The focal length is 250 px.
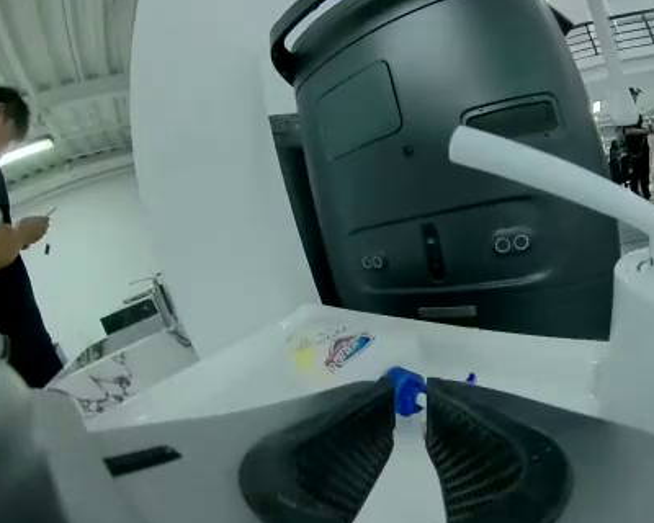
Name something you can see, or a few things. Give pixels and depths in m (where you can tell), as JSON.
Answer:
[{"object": "blue cap", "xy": [406, 394]}, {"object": "dark machine", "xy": [434, 133], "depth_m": 0.291}]

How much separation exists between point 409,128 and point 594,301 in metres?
0.368

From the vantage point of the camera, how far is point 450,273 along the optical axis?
12.97 inches

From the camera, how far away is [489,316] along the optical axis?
0.304m

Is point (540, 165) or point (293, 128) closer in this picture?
point (540, 165)

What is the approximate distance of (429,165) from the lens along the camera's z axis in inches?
12.14

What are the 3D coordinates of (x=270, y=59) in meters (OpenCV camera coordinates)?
(-0.145, -0.416, 0.451)

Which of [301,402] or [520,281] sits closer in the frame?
[301,402]

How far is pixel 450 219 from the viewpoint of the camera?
12.15 inches

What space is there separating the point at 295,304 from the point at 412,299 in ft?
0.719

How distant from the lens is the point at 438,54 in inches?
10.00

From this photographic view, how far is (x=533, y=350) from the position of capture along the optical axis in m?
0.134

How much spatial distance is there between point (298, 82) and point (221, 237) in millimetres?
340

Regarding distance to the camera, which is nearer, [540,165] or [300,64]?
[540,165]

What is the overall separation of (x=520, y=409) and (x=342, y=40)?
520mm

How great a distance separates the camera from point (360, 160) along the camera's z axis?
1.274 ft

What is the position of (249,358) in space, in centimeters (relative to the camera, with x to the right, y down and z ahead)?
(-11.2, 13.3, 34.4)

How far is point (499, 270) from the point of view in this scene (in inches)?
11.01
